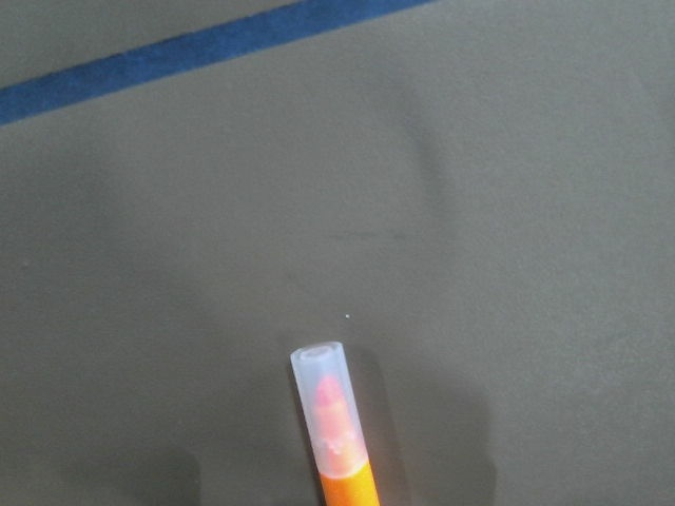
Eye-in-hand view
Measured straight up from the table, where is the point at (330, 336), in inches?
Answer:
0.0 inches
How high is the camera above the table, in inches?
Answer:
5.8 inches
